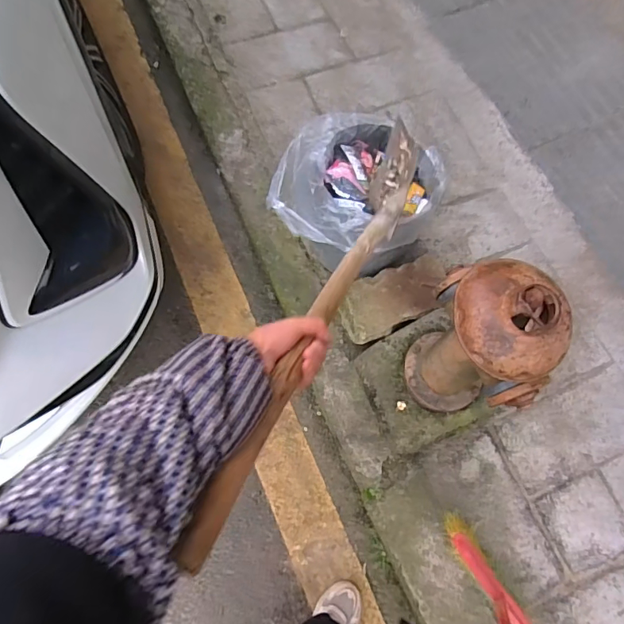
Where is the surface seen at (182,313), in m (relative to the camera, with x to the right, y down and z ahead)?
(-0.368, 0.004, 1.358)

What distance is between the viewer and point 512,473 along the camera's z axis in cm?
112.2

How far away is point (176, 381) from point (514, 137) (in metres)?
1.492

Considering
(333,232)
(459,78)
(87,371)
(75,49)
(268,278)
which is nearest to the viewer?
(75,49)

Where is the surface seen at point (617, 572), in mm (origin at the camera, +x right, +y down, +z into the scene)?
(706, 603, 1043)

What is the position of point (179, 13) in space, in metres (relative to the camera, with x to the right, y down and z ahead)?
(-0.452, -1.017, 1.630)

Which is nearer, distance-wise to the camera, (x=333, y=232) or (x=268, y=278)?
(x=333, y=232)

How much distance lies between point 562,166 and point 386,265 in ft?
2.441

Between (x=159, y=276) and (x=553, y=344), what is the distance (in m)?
0.787

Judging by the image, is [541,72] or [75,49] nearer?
[75,49]

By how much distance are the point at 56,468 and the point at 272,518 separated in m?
0.965

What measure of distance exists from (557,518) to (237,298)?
0.994 meters

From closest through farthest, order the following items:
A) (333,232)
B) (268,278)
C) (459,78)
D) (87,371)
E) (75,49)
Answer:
1. (75,49)
2. (87,371)
3. (333,232)
4. (268,278)
5. (459,78)

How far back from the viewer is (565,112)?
61.88 inches

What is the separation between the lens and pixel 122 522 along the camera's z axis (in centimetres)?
27.7

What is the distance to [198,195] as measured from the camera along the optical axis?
4.867 feet

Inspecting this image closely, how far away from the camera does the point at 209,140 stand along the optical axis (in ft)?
4.796

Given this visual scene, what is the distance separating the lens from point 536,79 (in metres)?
1.600

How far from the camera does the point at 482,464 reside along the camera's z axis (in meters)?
1.128

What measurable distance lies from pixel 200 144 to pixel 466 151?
2.824ft

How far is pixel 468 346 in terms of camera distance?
69.2cm

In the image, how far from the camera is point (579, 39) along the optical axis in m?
1.682

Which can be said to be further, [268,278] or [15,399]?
[268,278]
